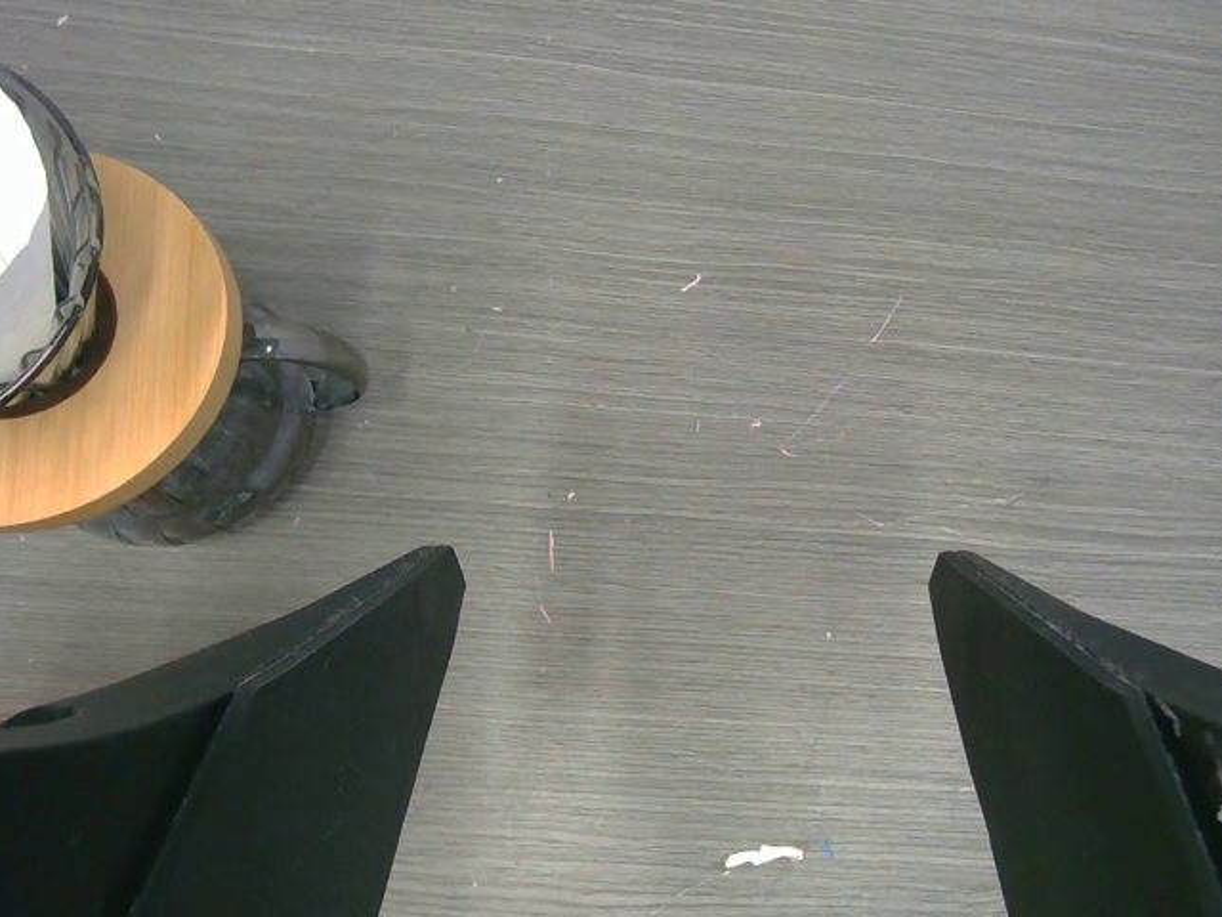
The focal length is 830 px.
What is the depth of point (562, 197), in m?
0.385
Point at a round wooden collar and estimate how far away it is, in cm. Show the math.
Pixel: (50, 467)
Opposite edges: (4, 529), (197, 218)
Size in pixels = √((197 - 4)² + (529 - 218)²) = 366 px
Real size ≈ 10.6 cm
Depth = focal length × real size / size in pixels = 830 × 10.6 / 366 = 24.0 cm
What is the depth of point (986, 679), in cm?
12.2
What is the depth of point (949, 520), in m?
0.369
